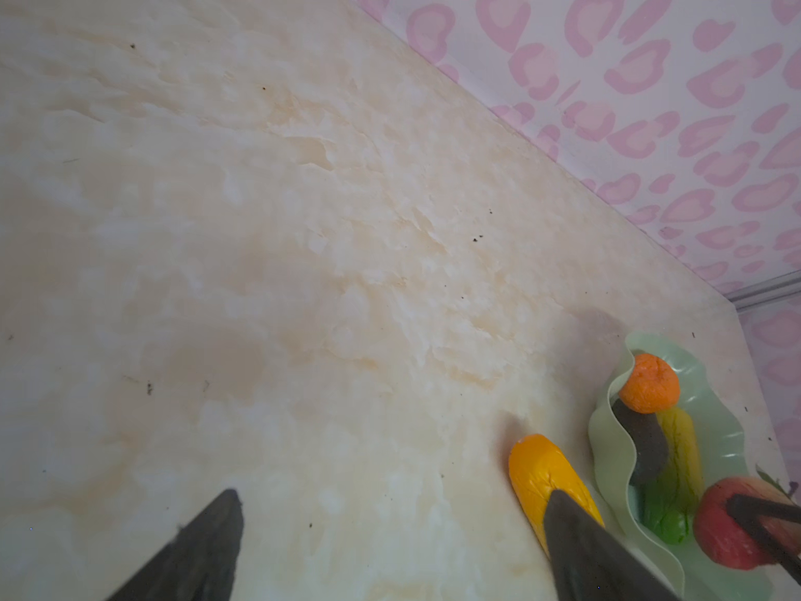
Q1. Would the yellow-green oblong fruit near (674, 493) be right of centre in a horizontally flipped copy of this image?
A1. No

Q2. In pixel coordinates, is x of the orange-yellow oblong fruit near (543, 472) minus x of the yellow-green oblong fruit near (674, 493) negative or positive?
A2. Negative

Q3. If a gradient fades the image to black at its bottom edge, which of the small orange near (649, 392) or the yellow-green oblong fruit near (674, 493) would be dimmed more?
A3. The yellow-green oblong fruit

